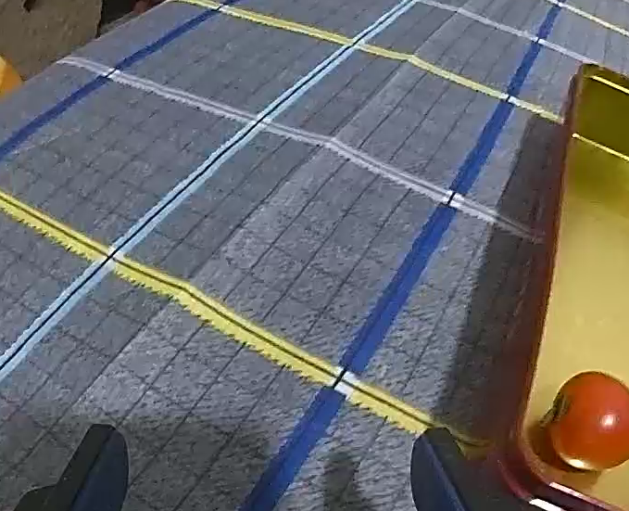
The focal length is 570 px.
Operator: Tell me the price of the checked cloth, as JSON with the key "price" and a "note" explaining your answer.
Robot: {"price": null, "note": "I can't tell the price from the photo."}
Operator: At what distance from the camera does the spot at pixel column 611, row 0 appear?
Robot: Roughly 19.3 inches
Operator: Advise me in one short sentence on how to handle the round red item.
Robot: Grip it gently so that it doesn't get squashed or bruised.
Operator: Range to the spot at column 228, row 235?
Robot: Roughly 8.9 inches
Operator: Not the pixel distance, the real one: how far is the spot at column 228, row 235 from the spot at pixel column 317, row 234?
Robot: Roughly 1.4 inches
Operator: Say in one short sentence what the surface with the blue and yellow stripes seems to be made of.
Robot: It seems to be made of woven fabric.
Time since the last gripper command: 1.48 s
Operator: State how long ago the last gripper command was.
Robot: 1.48 s ago
